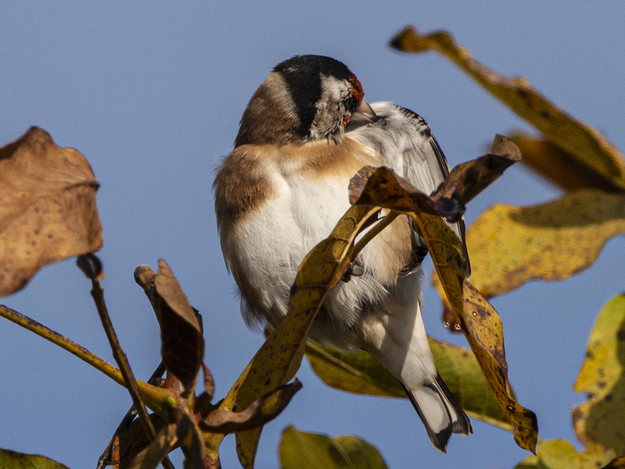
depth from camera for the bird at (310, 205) Around 32.8 cm
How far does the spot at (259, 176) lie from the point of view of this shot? Around 33.6 cm
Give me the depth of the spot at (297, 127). Around 35.4 cm
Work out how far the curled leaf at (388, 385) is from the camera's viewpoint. Around 30.6 cm
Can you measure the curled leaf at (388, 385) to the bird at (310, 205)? Around 5.9 cm
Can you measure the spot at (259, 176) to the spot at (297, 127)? Around 2.7 cm
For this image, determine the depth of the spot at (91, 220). Around 20.1 cm
